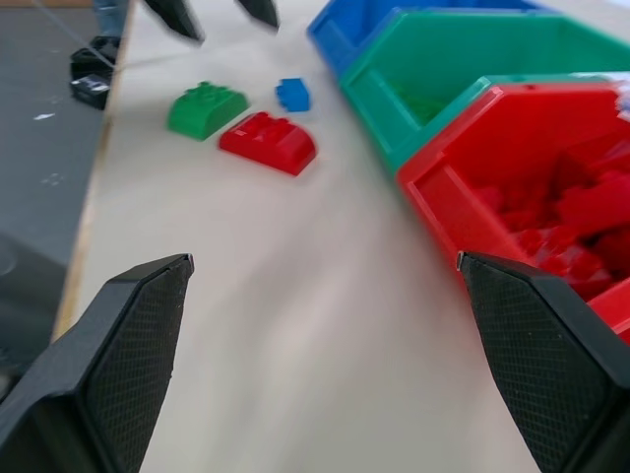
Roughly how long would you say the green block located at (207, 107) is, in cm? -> 6 centimeters
